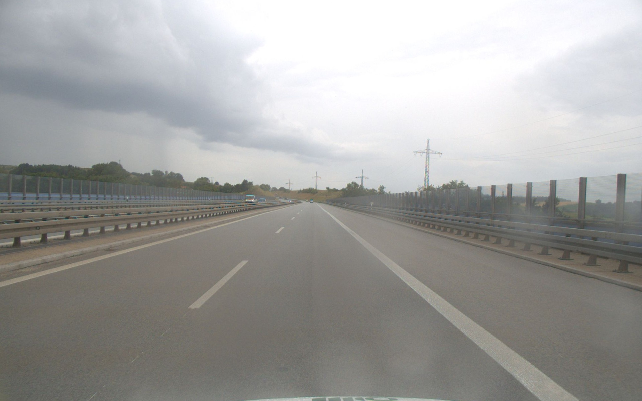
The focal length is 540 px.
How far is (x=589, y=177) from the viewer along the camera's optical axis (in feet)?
52.4

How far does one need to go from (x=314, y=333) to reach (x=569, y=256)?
416 inches

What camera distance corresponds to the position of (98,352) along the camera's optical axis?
5.26 metres

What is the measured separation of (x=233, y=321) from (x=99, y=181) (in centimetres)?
5350

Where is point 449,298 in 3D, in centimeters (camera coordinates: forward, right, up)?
(860, 196, -153)

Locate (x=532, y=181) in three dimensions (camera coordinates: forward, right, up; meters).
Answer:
(19.95, 7.62, 0.56)

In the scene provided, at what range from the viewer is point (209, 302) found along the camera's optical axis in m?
7.87

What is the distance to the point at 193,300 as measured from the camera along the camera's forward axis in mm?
8002

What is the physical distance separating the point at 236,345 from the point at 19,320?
300cm

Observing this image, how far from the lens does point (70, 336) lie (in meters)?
5.91

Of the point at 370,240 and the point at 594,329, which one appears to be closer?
the point at 594,329

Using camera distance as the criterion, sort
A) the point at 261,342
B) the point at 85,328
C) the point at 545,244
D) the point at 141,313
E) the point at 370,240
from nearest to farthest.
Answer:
the point at 261,342, the point at 85,328, the point at 141,313, the point at 545,244, the point at 370,240

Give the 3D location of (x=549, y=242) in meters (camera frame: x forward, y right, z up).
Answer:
(14.96, 6.19, -1.19)

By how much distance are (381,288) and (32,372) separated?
577cm

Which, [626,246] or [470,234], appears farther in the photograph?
[470,234]

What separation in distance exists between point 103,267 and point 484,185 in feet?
62.1

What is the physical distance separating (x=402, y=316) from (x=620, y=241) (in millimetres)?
6938

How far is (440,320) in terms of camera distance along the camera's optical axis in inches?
274

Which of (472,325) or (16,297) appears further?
(16,297)

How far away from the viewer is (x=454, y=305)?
7.90 m

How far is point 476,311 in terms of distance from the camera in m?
7.53

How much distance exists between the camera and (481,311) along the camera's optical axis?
295 inches

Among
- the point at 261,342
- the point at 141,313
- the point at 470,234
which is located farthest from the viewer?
the point at 470,234
